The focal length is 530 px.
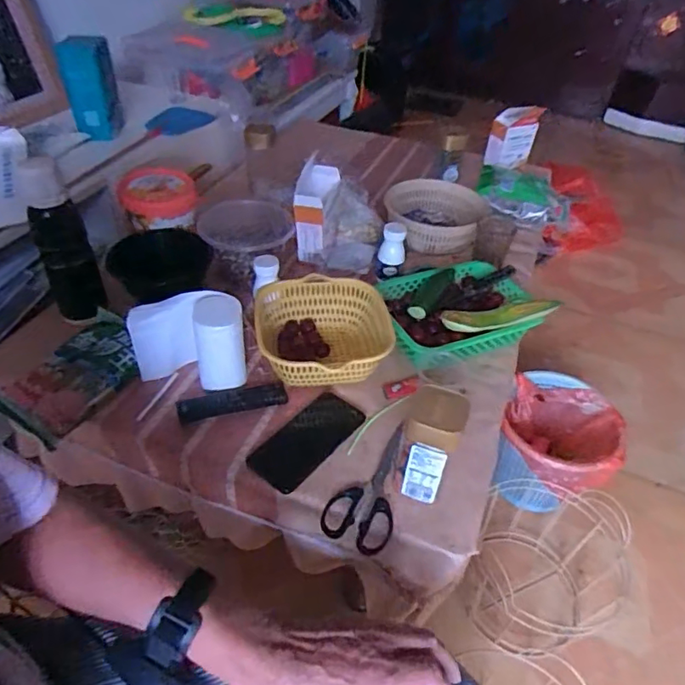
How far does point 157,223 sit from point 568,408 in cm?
89.2

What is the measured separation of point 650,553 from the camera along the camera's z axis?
3.530ft

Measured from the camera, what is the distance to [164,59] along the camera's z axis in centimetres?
138.0

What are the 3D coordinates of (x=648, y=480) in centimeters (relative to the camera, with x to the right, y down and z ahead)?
(69.9, 31.5, 120.8)

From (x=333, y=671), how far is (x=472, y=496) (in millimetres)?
322

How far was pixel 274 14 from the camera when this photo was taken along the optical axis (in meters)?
1.560

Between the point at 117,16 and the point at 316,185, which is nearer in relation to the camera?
the point at 316,185

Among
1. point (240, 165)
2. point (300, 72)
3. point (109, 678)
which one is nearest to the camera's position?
point (109, 678)

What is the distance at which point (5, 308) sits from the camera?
0.935 metres

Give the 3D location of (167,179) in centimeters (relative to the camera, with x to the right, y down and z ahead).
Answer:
(-31.5, -29.2, 95.2)

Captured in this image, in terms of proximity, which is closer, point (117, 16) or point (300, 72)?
point (117, 16)

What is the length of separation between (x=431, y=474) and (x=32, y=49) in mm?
1228

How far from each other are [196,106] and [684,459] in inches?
57.15

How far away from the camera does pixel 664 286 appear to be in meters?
1.791

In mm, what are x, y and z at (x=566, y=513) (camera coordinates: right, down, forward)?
(474, 363, 1122)

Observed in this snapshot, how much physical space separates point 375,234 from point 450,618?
749 mm

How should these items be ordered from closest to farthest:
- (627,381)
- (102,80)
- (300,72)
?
1. (102,80)
2. (627,381)
3. (300,72)

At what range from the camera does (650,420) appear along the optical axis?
1335 mm

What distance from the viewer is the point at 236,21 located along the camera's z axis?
1.517 meters

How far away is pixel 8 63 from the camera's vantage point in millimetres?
1099

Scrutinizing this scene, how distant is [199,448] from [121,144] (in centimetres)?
75.6

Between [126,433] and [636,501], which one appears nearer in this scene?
[126,433]

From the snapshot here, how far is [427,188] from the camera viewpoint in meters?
1.129
